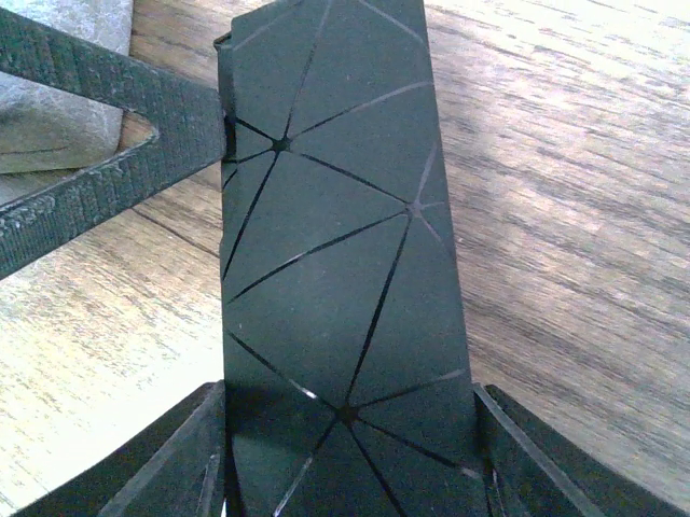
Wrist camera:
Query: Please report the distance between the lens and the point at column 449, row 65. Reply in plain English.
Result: Roughly 4.8 in.
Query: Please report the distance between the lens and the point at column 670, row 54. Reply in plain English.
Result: Roughly 4.3 in.
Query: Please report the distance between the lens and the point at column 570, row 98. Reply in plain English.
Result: Roughly 4.5 in.
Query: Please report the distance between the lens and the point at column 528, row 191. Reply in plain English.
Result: Roughly 4.4 in.
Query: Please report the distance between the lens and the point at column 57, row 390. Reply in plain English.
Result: Roughly 5.2 in.
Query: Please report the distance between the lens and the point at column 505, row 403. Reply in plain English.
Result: Roughly 3.2 in.
